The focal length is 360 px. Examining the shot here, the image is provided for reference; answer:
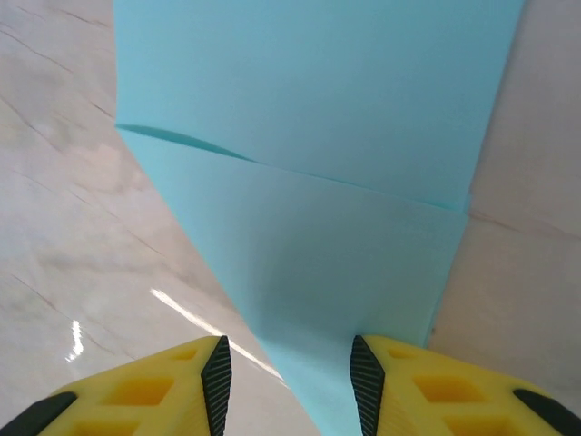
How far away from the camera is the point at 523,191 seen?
6.9cm

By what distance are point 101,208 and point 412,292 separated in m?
0.10

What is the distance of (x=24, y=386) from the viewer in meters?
0.18

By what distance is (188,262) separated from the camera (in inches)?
4.31

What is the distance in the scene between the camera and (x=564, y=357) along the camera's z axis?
0.244 feet

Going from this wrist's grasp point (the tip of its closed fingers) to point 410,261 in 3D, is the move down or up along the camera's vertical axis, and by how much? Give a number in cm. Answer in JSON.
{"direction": "up", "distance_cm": 2.6}

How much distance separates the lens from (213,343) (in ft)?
0.27

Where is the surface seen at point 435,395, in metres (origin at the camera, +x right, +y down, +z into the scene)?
(0.030, 0.035, 0.070)

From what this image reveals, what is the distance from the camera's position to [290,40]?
0.259ft

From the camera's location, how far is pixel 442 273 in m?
0.08

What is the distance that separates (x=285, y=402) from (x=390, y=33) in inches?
4.08

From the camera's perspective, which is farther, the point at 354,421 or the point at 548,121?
the point at 354,421

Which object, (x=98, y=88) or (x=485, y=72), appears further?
(x=98, y=88)

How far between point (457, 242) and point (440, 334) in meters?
0.02

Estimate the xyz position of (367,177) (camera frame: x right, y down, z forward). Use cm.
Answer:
(1.8, -0.9, 8.0)

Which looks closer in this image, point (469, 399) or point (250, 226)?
point (469, 399)

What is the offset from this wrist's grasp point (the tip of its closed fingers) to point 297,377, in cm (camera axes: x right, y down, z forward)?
(0.2, 1.1, 1.2)

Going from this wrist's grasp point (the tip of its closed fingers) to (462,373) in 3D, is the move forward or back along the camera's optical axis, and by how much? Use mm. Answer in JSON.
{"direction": "back", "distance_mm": 25}

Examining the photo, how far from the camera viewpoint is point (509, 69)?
0.07m

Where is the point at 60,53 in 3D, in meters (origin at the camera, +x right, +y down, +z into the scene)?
(-0.068, -0.050, 0.107)

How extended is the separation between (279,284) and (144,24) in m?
0.08

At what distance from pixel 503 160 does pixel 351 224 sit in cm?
3.3

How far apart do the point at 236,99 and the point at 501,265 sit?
0.07 m

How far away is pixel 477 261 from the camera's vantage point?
0.08 metres

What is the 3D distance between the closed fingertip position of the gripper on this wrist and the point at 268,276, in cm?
2.1
